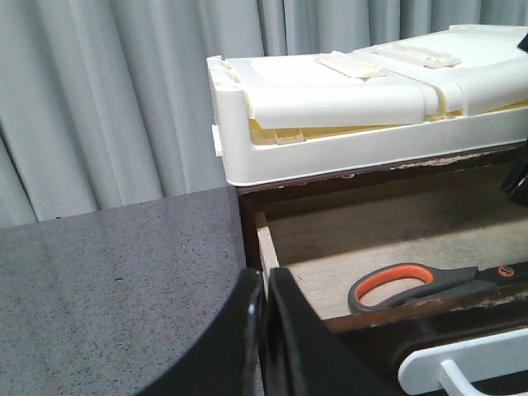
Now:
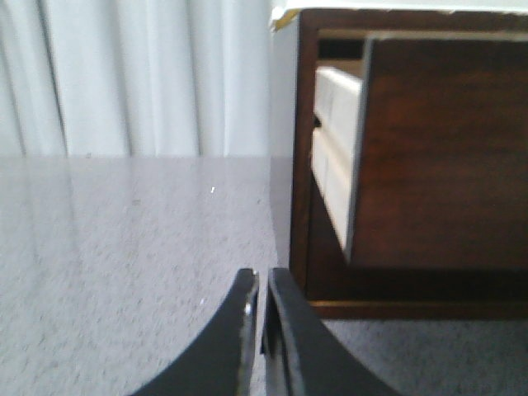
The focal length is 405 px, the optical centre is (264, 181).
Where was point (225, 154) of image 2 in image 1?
[188, 192]
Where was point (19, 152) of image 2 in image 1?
out of view
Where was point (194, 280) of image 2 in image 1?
hidden
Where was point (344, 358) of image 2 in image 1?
on the gripper
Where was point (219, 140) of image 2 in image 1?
[181, 180]
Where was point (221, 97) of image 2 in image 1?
[175, 142]
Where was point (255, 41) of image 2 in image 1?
[199, 89]
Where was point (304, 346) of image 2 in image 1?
on the gripper
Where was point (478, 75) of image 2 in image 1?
[354, 348]
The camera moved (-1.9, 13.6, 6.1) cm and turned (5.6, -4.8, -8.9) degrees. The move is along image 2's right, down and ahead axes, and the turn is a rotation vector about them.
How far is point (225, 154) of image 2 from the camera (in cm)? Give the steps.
Match in image 1: (188, 192)
Lens distortion: small
Without the rotation = (188, 192) rotated by (-5.6, 4.8, 8.9) degrees = (218, 222)
Parallax in y = 222 − 154 = 68 px
Pixels from centre = 222 − 181 = 41 px
Depth = (focal length × move down − pixels from centre × move ahead) / parallax = (405 × 13.6 − 41 × 6.1) / 68 = (5508 − 250.1) / 68 = 5257.9 / 68 = 77.3 cm
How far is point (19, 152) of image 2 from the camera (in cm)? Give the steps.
Match in image 1: out of view, so can't triangulate
Depth by eye ≈ 74.0 cm
